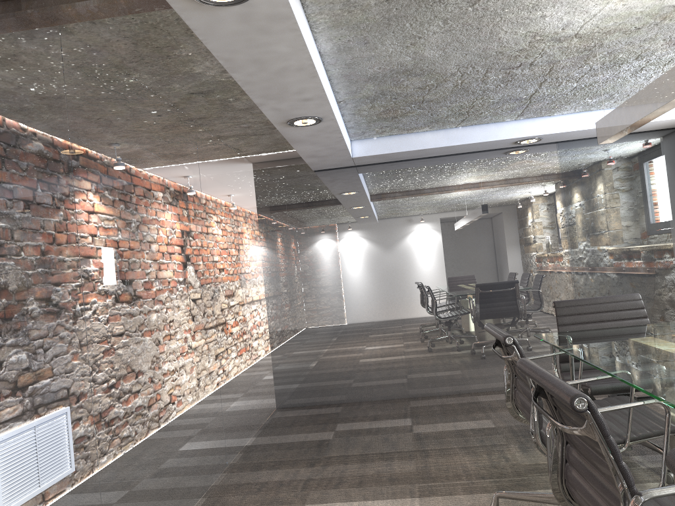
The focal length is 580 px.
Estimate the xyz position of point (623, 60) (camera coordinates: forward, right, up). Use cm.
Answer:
(332, 162, 109)

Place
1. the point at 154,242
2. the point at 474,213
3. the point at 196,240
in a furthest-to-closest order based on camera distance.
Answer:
1. the point at 474,213
2. the point at 196,240
3. the point at 154,242

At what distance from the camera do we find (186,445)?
298cm

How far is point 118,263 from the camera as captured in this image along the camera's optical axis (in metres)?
2.46

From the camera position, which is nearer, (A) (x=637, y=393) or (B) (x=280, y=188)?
(A) (x=637, y=393)

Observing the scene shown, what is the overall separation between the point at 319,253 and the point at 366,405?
1332 millimetres

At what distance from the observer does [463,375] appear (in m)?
4.91

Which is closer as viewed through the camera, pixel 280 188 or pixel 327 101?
pixel 327 101

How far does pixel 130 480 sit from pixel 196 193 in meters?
1.74

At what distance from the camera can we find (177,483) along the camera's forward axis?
9.25ft

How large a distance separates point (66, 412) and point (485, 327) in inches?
65.2

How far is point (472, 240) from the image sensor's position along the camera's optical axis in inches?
194

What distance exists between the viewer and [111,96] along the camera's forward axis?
254 centimetres

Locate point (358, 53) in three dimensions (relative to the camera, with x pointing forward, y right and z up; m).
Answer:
(2.78, 0.10, 0.95)

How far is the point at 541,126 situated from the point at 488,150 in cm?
54

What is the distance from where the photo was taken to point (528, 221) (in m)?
4.89

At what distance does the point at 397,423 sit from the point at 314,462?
0.88 m

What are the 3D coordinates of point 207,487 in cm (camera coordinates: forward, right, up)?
(321, -71, -129)

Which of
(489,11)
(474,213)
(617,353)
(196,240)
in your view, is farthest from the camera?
(474,213)

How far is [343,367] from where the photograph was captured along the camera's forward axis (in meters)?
5.01

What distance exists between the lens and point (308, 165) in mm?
4753

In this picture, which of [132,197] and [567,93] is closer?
[132,197]

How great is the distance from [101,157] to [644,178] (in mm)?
4215
